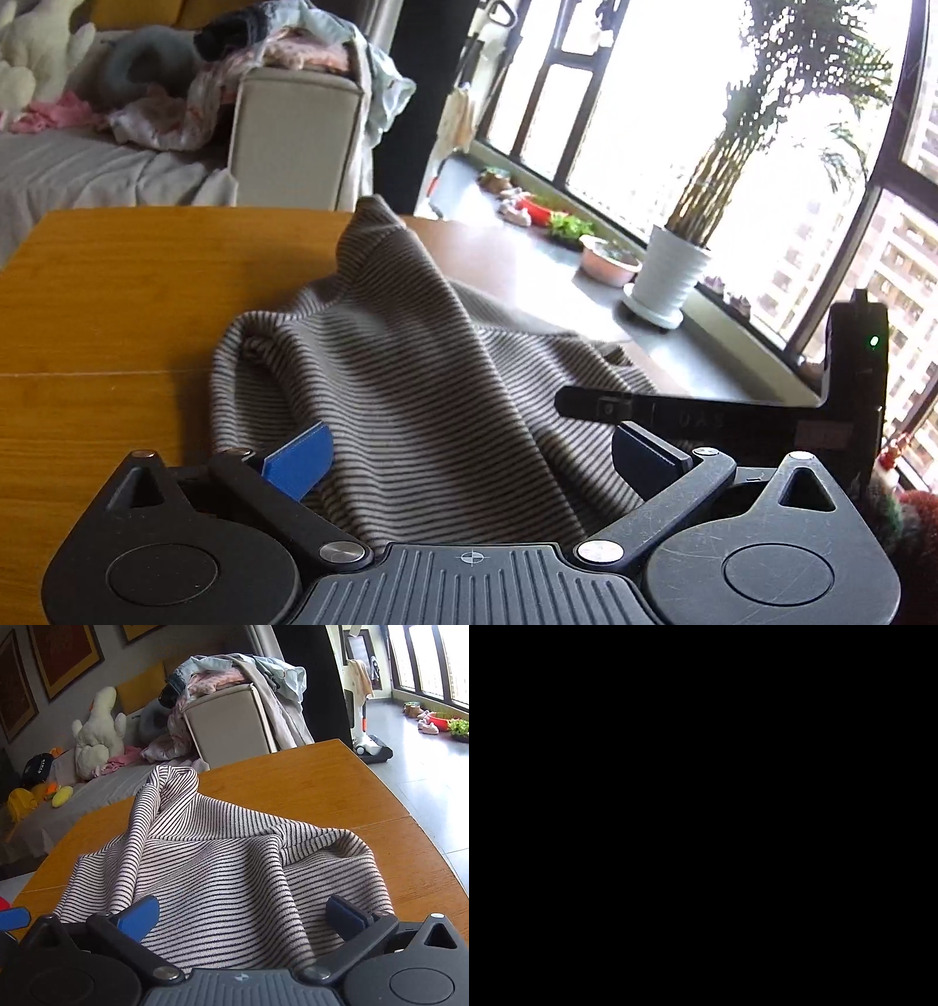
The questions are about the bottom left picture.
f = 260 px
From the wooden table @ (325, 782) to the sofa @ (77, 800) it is 125.9 cm.
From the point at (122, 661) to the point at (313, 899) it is 191.7 cm.
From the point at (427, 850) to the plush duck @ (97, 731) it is 165.8 cm.
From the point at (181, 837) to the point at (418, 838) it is 20.7 cm.
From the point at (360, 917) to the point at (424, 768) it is 165.9 cm.
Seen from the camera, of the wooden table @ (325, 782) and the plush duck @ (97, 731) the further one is the plush duck.
